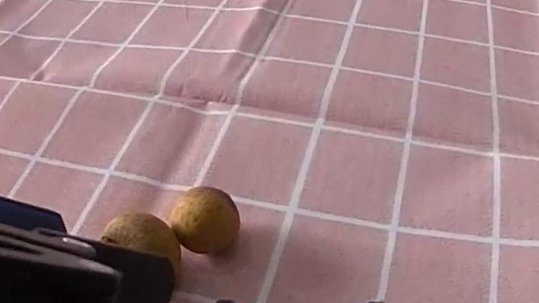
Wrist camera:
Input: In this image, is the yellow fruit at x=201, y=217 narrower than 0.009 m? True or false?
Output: False.
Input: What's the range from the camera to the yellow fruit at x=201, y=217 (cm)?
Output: Maybe 19.9 cm.
